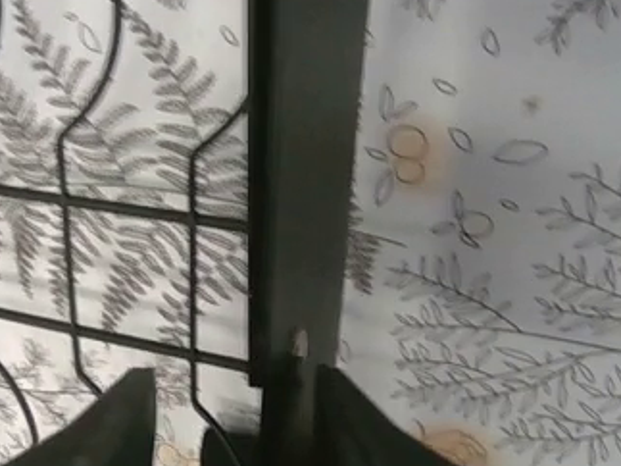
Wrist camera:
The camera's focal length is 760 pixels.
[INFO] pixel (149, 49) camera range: 7in
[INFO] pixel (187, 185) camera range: 8in
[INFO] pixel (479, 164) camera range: 7in
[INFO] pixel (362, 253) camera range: 7in
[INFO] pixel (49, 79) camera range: 8in
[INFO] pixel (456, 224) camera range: 7in
